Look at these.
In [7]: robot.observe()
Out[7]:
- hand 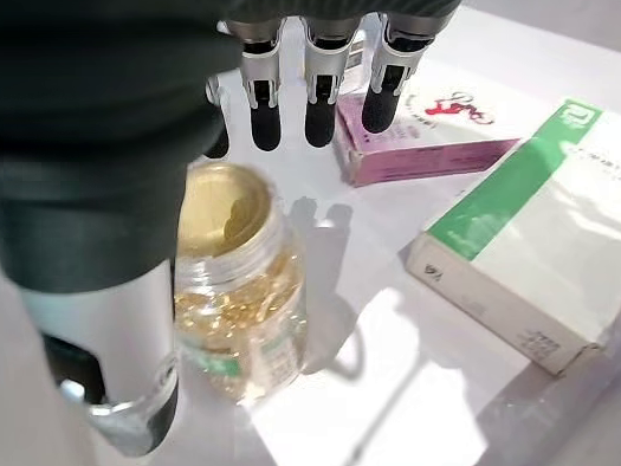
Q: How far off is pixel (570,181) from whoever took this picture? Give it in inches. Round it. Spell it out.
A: Eight inches
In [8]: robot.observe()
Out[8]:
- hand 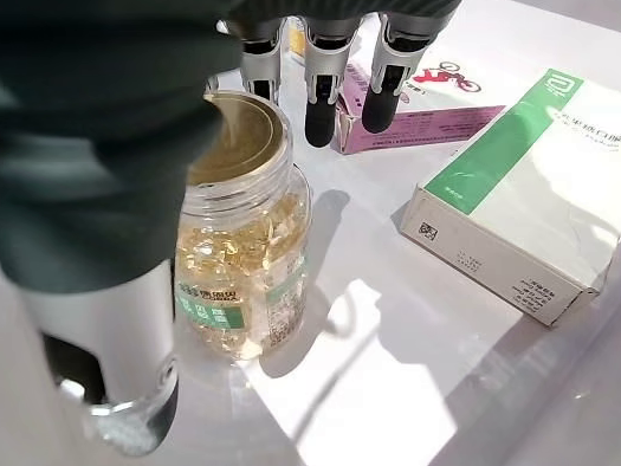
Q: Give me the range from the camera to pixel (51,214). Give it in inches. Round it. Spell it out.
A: Two inches
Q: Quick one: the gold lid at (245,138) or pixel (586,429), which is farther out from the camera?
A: Pixel (586,429)
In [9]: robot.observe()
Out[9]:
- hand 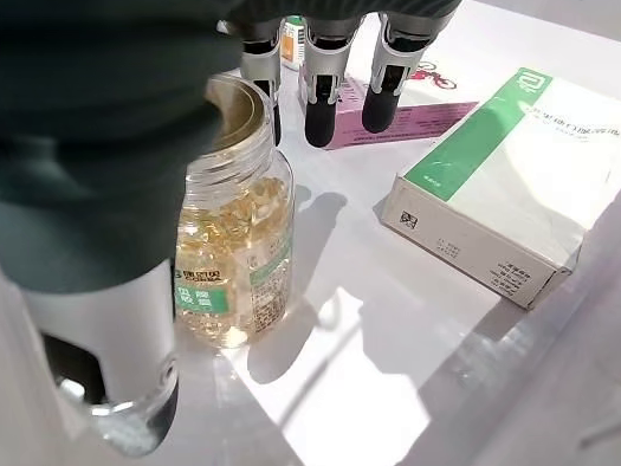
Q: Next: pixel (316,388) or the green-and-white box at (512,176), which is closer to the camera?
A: Pixel (316,388)
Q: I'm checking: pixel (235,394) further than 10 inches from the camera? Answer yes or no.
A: No
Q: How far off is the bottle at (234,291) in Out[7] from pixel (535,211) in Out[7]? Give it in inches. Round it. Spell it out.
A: Six inches
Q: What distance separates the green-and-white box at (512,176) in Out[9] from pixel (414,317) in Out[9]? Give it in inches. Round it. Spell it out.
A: Three inches
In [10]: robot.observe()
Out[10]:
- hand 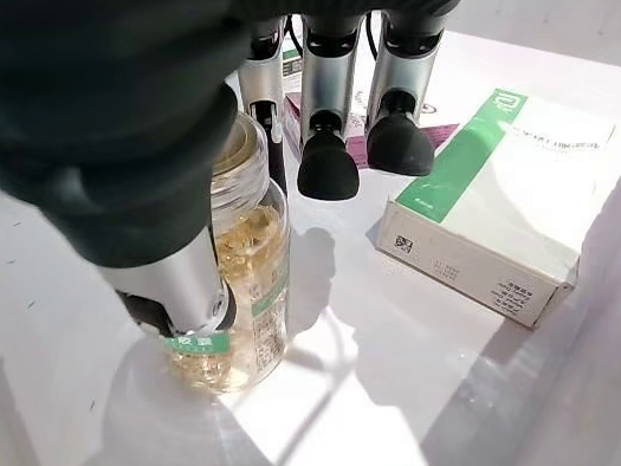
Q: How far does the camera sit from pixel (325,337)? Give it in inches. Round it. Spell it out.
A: Six inches
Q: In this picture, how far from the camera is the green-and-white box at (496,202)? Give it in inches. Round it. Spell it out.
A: Seven inches
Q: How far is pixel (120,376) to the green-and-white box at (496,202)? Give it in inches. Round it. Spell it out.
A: Seven inches
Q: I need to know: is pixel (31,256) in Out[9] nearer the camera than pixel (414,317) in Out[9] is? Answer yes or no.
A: Yes
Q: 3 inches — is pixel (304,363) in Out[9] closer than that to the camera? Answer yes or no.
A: No
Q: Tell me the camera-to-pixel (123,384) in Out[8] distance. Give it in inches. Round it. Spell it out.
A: Three inches
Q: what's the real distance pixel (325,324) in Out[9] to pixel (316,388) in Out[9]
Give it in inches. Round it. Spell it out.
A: One inch
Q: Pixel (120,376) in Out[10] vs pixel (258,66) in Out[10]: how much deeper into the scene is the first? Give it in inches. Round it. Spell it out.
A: One inch
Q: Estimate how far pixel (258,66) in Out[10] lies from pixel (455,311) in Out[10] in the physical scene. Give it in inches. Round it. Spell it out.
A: Five inches
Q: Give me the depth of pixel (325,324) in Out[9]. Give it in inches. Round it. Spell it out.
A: Six inches
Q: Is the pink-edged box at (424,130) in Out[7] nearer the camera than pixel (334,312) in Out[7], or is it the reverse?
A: Pixel (334,312) in Out[7]
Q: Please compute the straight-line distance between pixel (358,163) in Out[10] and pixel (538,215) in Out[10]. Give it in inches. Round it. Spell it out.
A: Four inches
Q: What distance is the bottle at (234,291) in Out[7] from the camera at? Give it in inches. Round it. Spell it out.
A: Four inches
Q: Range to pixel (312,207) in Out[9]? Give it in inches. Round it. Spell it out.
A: Eight inches
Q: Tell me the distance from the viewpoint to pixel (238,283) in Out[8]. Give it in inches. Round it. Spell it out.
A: Four inches
